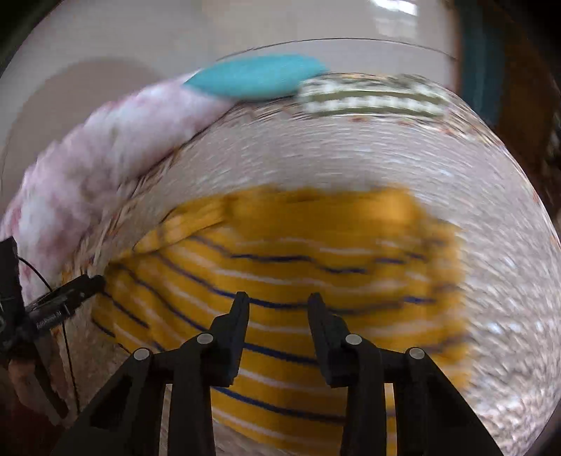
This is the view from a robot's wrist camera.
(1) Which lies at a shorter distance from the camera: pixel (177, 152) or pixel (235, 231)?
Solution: Pixel (235, 231).
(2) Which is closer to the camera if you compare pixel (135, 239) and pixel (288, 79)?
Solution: Pixel (135, 239).
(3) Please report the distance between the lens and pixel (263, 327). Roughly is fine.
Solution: 0.16 m.
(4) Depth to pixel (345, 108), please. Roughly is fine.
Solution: 0.43 m.
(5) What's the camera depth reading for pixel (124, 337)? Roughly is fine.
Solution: 0.18 m.
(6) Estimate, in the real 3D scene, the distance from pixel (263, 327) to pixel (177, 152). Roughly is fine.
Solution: 0.58 m.
